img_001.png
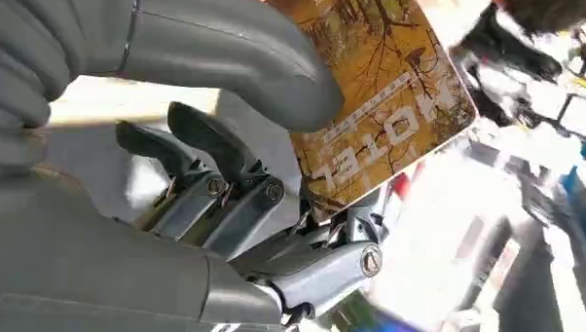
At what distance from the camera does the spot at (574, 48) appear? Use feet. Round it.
Approximately 6 feet.
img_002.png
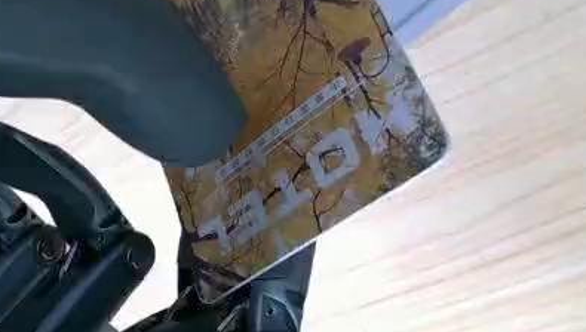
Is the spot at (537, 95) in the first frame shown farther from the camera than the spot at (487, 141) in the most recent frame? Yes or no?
Yes.
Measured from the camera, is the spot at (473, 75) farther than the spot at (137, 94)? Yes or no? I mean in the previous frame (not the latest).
Yes.
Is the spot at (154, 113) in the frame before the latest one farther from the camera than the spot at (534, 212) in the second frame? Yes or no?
Yes.
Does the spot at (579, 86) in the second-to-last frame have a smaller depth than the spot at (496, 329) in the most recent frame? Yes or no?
No.
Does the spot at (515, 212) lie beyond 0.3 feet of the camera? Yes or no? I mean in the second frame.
Yes.
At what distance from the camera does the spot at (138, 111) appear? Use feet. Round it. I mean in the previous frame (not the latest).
Approximately 2 feet.
